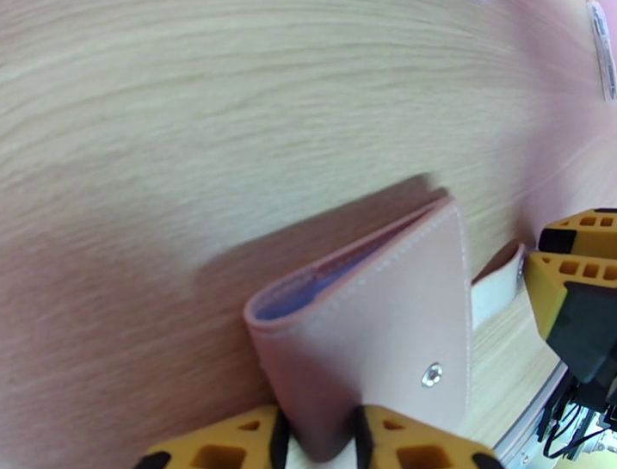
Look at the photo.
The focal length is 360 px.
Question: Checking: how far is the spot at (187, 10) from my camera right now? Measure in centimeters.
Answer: 6

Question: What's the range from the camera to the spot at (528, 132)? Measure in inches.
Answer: 6

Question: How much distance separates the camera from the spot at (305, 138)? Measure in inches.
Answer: 3

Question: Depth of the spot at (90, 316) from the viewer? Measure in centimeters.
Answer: 6

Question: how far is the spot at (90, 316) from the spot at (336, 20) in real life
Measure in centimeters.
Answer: 9

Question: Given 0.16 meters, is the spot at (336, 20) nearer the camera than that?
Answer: yes

